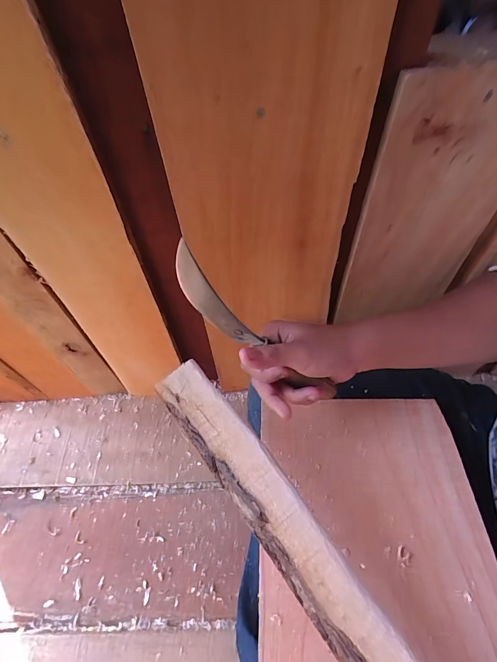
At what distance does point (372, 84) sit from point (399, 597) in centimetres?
40.3

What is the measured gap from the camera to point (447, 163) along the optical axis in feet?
0.988

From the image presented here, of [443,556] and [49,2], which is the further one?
[443,556]

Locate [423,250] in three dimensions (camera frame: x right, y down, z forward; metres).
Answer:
(0.192, -0.089, 0.380)

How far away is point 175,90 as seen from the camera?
0.785 feet

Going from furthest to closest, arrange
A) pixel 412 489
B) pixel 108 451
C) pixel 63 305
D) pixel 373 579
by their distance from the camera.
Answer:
pixel 108 451
pixel 63 305
pixel 412 489
pixel 373 579

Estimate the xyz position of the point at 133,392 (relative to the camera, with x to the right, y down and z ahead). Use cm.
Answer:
(-21.3, 11.4, 63.9)

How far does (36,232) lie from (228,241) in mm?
186

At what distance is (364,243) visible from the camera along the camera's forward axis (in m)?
0.366

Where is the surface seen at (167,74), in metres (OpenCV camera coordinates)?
(-0.054, -0.172, 0.232)

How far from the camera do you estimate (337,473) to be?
1.153ft

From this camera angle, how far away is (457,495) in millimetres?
326

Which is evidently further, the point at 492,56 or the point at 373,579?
the point at 373,579

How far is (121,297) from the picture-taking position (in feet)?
1.351

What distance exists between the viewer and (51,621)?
46.9 centimetres

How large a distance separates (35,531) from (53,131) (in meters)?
0.561

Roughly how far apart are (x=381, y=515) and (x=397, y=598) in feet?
0.203

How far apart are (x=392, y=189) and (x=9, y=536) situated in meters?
0.700

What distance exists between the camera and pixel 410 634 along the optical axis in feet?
0.897

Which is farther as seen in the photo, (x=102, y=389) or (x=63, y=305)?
(x=102, y=389)

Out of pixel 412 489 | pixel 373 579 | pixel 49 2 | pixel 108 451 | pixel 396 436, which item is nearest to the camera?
pixel 49 2

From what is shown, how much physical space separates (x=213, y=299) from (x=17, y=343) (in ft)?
1.240

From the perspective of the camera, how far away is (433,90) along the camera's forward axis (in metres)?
0.251
